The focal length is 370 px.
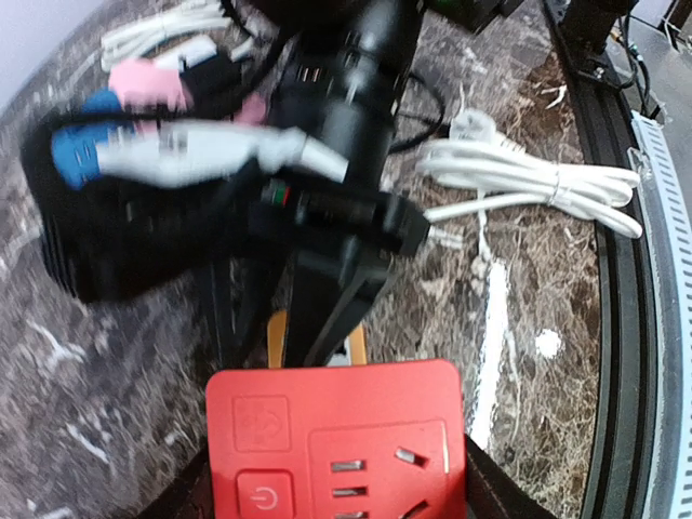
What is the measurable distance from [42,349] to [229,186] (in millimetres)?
243

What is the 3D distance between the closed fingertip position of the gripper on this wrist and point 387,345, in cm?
12.2

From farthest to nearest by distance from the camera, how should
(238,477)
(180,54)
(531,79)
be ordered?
(531,79) → (180,54) → (238,477)

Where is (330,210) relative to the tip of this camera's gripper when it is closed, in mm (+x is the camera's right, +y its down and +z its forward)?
(-5, -72, 38)

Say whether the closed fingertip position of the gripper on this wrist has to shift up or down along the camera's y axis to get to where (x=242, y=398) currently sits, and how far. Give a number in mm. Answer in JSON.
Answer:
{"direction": "up", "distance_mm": 24}

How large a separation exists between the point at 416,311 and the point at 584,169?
15.2 cm

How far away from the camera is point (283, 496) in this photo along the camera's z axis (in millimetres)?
69

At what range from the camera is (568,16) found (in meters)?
0.33

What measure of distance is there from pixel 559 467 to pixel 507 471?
0.16 m

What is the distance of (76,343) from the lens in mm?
213

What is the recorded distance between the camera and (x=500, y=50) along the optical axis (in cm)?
33.2

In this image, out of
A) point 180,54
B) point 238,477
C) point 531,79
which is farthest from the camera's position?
point 531,79

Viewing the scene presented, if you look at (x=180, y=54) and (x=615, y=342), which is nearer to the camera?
(x=615, y=342)

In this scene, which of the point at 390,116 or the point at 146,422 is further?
the point at 146,422

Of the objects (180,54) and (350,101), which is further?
(180,54)

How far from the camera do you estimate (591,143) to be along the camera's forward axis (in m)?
0.28

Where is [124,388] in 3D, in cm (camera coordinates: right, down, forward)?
(-13.5, 8.1, 20.0)

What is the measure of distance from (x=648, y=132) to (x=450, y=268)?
0.30 metres

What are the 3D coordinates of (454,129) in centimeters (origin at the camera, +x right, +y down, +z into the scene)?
(9.0, -10.1, 26.3)

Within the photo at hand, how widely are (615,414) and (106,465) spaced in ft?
1.09

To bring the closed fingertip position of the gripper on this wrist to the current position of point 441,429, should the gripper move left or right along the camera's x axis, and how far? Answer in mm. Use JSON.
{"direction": "right", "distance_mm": 21}

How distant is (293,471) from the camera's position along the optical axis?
71mm

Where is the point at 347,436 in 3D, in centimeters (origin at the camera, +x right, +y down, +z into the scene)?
(0.2, 3.8, 7.4)

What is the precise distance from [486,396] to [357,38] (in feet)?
0.65

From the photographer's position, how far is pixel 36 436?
0.18 metres

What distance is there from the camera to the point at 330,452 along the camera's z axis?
0.238 feet

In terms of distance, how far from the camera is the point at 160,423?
192 millimetres
